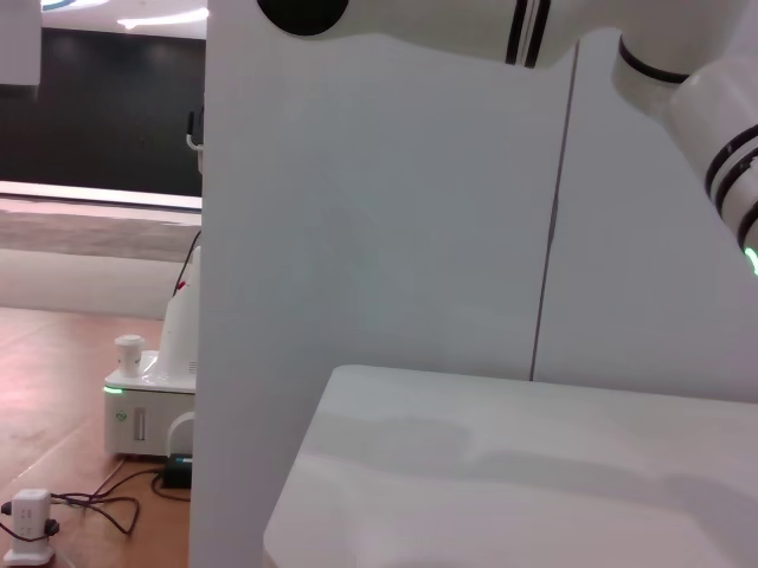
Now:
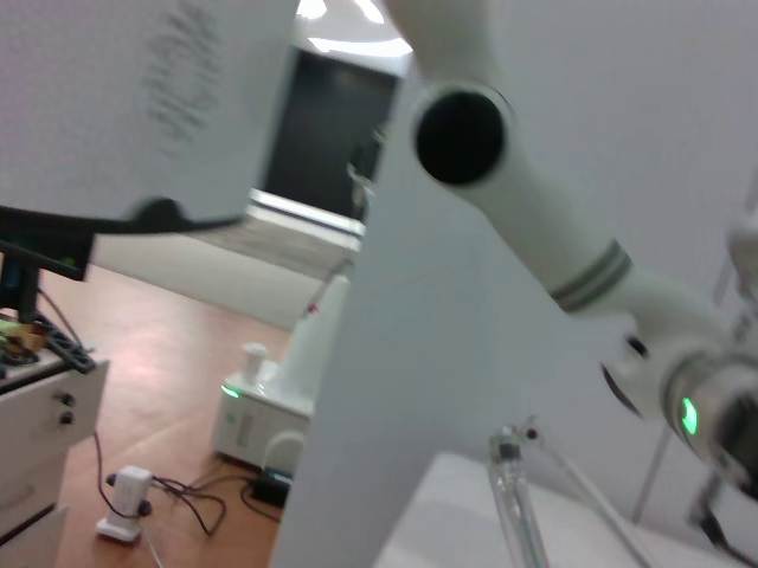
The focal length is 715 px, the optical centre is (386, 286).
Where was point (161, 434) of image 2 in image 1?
[50, 452]
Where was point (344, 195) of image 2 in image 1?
[189, 174]
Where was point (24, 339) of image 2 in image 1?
out of view
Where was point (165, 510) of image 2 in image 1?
[74, 524]
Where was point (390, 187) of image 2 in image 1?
[217, 112]
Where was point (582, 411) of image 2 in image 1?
[458, 291]
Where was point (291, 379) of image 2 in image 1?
[176, 359]
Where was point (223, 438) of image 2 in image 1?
[118, 438]
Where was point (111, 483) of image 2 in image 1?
[8, 512]
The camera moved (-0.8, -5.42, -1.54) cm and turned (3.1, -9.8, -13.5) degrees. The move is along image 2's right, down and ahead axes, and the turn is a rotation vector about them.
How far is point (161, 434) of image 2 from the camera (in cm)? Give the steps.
Same point in image 1: (50, 452)
Lens distortion: small
Without the rotation = (50, 452) rotated by (-3.1, 9.8, 13.5) degrees = (154, 416)
Disparity in y = 416 - 434 = -18 px
Pixels from centre = 416 - 286 = 130 px
Depth = (focal length * move down - pixels from centre * move ahead) / disparity = (715 * (-5.42) - 130 * (-1.54)) / (-18) = (-3875.3 - (-200.2)) / (-18) = -3675.1 / (-18) = 204.2 cm
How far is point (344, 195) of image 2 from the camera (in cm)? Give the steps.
Same point in image 1: (189, 174)
Lens distortion: small
Without the rotation = (189, 174) rotated by (-3.1, 9.8, 13.5) degrees = (341, 188)
Disparity in y = 188 - 195 = -7 px, too small to triangulate
Estimated depth: about 537.4 cm
